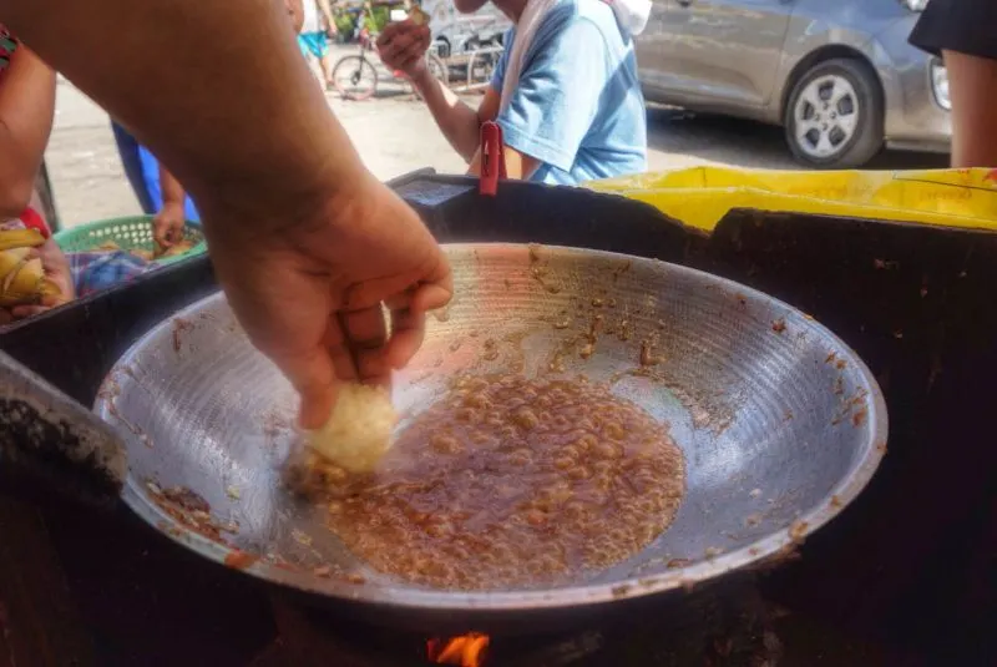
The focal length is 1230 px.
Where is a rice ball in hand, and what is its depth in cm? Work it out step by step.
Location: (357, 429)
Opposite edges: (332, 461), (384, 389)
Apparent span = sqrt((384 - 332)^2 + (461 - 389)^2) = 89 px
Real span: about 6.2 cm
Distance = focal length * real span / apparent span = 1230 * 6.2 / 89 = 85.7 cm
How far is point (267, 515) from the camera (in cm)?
82.3
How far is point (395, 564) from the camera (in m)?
0.78
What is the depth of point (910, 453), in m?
1.07
